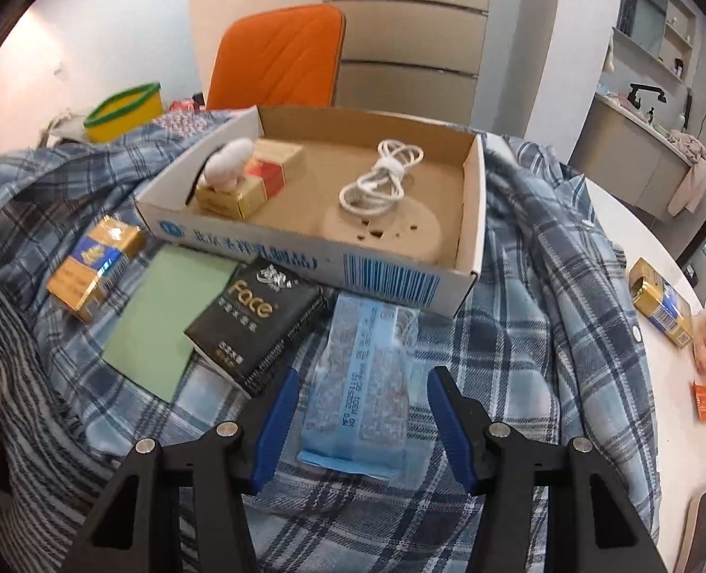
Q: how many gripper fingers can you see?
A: two fingers
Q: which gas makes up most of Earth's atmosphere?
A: nitrogen
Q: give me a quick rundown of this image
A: A two-fingered gripper is over a table covered in blue plaid cloth, with an open cardboard box, small packs and a blue packet on it, and an orange chair behind.
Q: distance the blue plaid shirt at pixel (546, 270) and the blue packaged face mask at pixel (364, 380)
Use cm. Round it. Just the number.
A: 15
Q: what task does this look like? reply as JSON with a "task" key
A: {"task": "picking up small items and putting them in an open box"}
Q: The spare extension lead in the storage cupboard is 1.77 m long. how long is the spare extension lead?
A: The spare extension lead is 1.77 m long.
